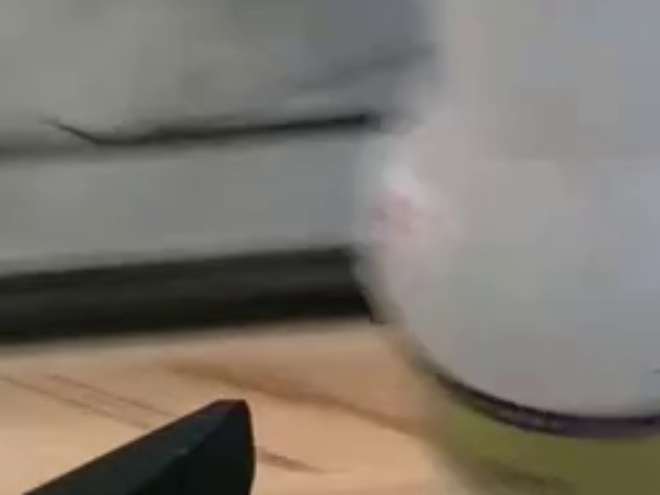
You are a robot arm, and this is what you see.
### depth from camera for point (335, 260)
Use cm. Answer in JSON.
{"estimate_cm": 27.8}

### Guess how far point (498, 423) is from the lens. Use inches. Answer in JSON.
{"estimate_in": 4.5}

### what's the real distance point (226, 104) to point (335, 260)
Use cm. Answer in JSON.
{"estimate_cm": 148.8}

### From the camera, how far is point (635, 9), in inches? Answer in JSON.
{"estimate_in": 3.4}

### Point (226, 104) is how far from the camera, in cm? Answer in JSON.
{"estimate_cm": 172.7}

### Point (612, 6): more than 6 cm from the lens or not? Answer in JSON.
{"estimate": true}

